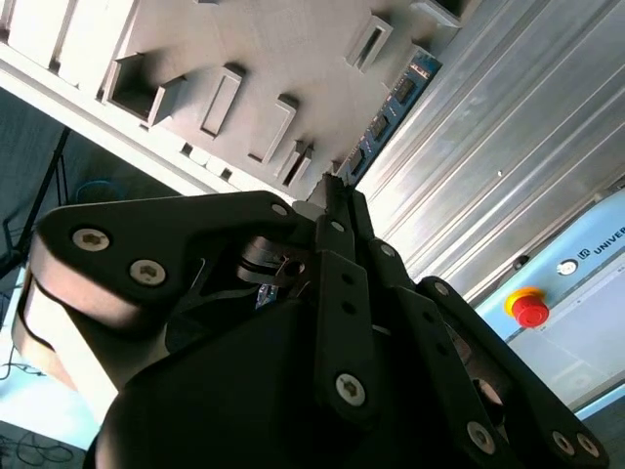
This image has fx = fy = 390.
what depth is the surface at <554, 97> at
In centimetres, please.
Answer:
Around 30.4 cm
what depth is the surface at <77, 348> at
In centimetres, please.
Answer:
Around 7.2 cm
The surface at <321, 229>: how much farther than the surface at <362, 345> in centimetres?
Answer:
Around 4.1 cm
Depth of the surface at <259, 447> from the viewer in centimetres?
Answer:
Around 5.8 cm
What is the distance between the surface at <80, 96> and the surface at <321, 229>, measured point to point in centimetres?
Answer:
Around 30.3 cm
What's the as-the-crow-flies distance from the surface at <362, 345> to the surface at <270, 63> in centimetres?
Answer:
Around 26.6 cm
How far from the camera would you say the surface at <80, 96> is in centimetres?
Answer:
Around 32.2 cm
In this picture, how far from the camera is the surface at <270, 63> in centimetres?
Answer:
Around 29.5 cm
